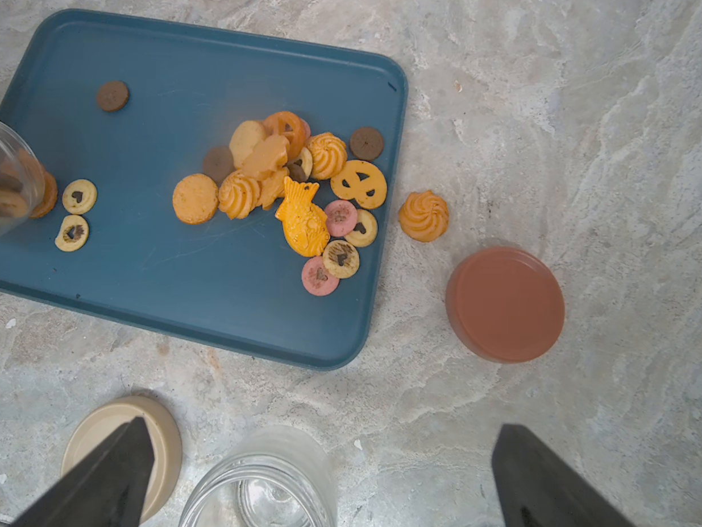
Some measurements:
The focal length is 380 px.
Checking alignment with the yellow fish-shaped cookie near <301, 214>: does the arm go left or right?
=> left
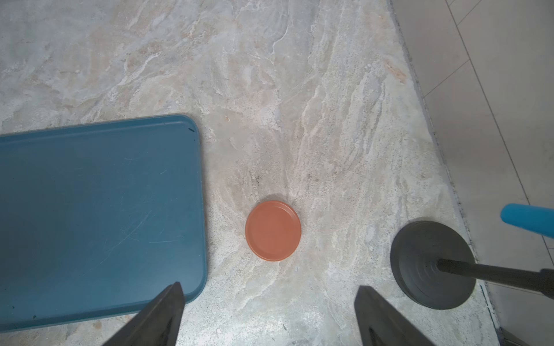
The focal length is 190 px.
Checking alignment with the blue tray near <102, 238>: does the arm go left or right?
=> left
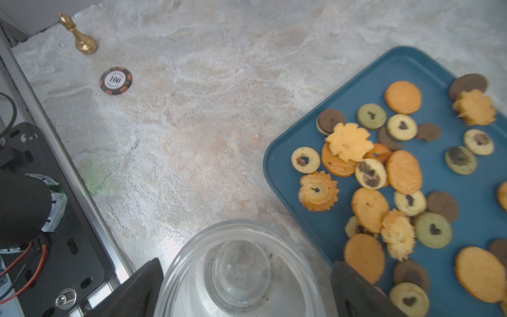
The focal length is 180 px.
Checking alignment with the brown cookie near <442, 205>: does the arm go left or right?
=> right
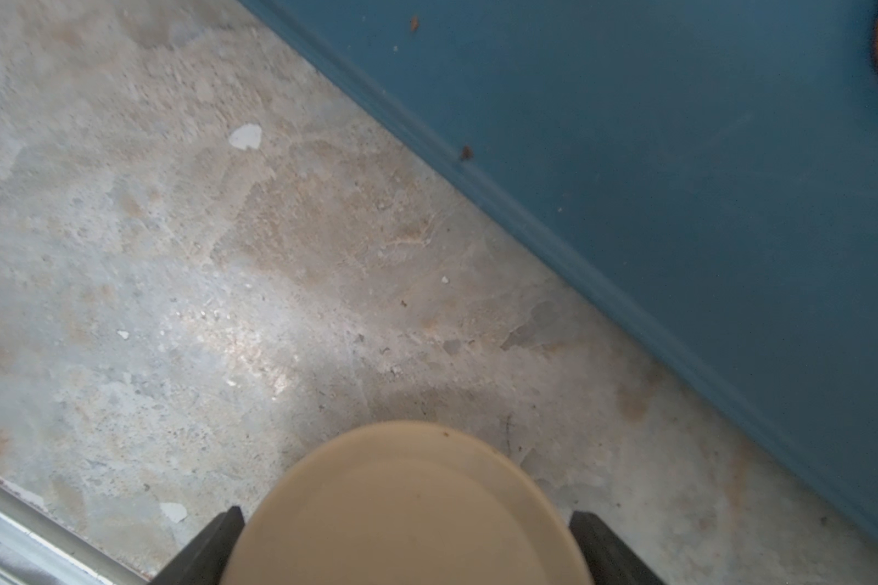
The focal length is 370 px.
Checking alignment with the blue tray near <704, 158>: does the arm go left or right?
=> right
